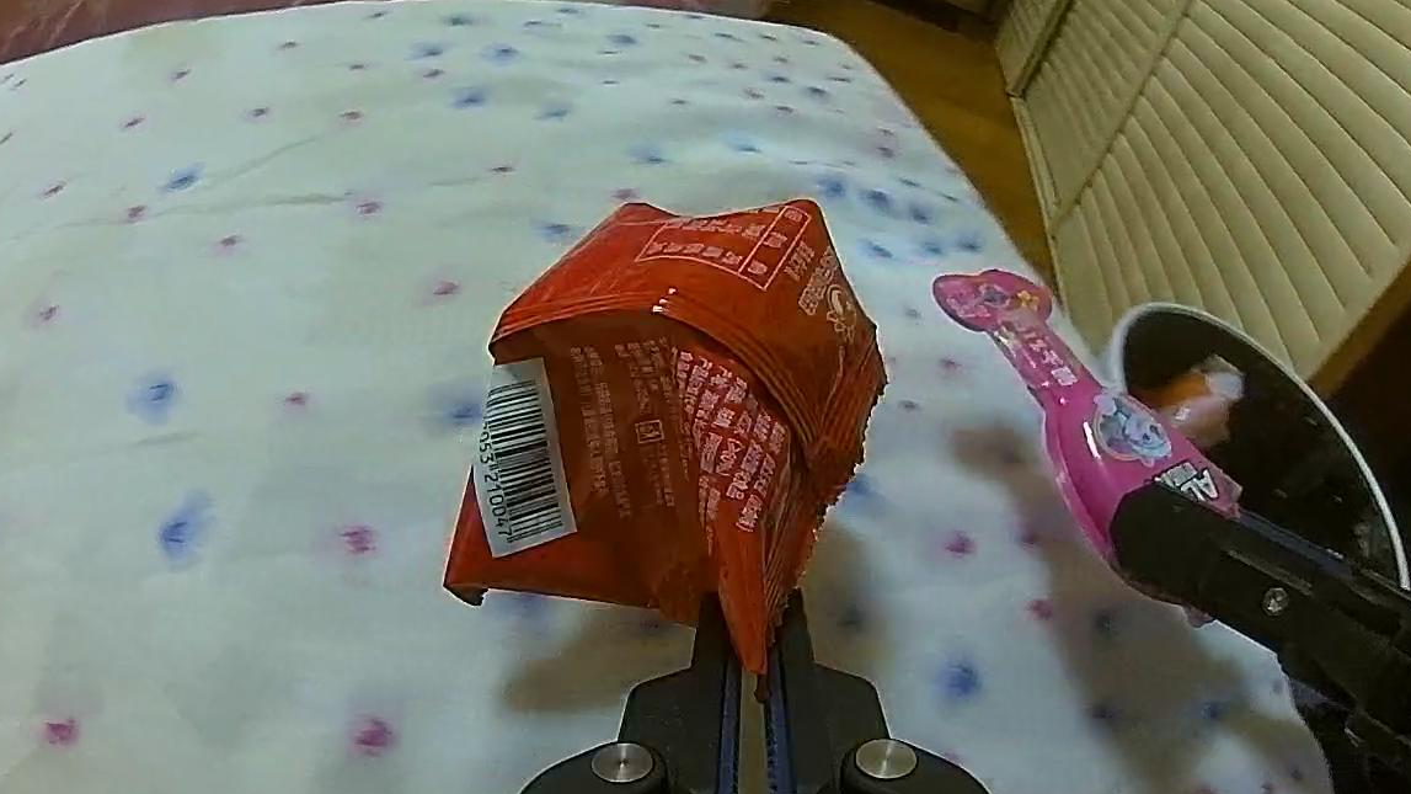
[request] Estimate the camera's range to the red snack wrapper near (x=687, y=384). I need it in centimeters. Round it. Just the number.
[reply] 10
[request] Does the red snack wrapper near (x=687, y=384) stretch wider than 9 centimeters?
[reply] No.
